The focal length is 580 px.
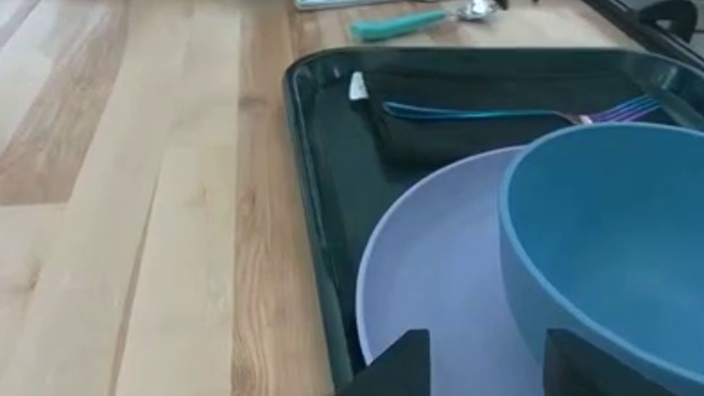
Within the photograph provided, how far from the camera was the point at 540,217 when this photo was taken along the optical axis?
251 millimetres

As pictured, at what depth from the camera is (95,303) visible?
27.8 cm

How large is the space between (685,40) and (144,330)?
62.9 centimetres

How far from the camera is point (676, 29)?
0.616 meters

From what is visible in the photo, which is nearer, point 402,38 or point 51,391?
point 51,391

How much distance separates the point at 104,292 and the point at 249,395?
94 mm

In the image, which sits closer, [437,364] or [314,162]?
[437,364]

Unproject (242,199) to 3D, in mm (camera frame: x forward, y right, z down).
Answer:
(349, -61, 2)

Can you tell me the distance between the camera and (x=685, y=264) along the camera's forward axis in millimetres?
263

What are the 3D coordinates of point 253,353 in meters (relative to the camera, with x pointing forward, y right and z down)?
(0.254, -0.042, 0.067)

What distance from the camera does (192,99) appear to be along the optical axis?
1.480 ft

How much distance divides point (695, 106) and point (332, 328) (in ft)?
1.290

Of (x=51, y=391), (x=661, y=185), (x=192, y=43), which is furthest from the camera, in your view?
(x=192, y=43)

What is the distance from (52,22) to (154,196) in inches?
11.93

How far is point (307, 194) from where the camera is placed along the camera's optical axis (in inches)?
13.08

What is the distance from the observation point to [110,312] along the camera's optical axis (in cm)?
27.4

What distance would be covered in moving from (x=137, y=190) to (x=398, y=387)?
1.004 ft

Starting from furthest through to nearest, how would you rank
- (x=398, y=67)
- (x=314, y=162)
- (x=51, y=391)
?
(x=398, y=67)
(x=314, y=162)
(x=51, y=391)

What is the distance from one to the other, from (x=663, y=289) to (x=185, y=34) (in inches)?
17.99

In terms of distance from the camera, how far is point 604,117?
17.15 inches

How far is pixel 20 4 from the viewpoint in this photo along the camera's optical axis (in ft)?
1.962

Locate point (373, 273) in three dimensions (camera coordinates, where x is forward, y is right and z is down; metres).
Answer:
(0.253, 0.010, 0.033)

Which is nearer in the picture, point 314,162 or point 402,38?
point 314,162
